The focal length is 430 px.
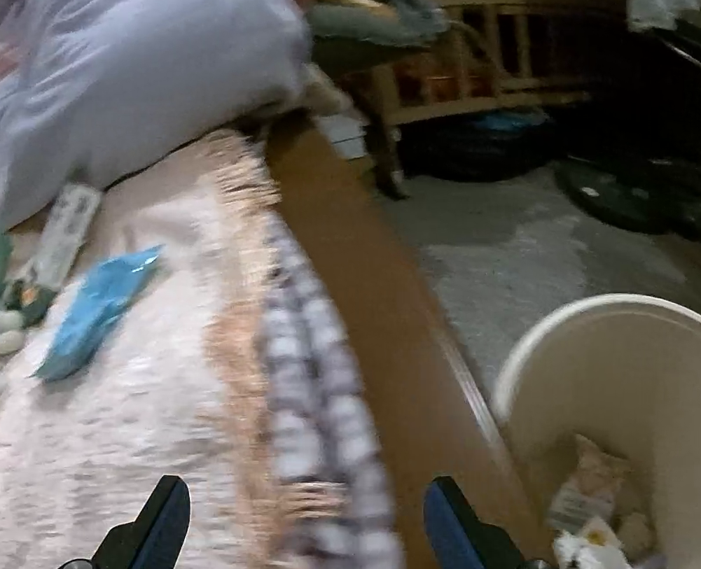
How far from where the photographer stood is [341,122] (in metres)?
1.08

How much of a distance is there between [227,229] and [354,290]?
102mm

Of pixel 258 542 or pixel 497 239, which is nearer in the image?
pixel 258 542

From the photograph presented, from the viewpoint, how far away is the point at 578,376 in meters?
0.33

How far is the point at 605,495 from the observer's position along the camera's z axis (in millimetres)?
375

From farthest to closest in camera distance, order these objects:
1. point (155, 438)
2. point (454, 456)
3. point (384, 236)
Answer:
point (384, 236)
point (155, 438)
point (454, 456)

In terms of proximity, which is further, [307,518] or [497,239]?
[497,239]

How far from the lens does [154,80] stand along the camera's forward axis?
12.49 inches

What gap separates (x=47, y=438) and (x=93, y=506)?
0.08 m

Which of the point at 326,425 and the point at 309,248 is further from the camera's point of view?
the point at 309,248

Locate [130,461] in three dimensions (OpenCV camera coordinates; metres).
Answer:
(-0.104, 0.081, 0.173)

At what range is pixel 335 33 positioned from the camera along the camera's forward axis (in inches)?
16.58

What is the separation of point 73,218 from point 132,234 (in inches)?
2.75

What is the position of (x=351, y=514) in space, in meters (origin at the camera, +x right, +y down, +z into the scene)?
(0.002, 0.079, 0.134)

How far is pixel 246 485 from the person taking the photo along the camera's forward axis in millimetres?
152

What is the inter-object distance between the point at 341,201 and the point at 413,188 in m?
0.85

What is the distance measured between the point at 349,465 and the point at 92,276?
9.16 inches

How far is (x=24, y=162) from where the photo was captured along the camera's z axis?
332 mm

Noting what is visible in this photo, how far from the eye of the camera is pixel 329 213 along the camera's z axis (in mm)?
303

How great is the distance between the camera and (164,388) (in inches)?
7.96

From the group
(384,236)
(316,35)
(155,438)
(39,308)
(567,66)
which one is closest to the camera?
(155,438)

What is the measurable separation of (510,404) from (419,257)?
0.68 meters

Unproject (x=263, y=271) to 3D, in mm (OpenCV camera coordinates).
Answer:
(-47, -8, 232)
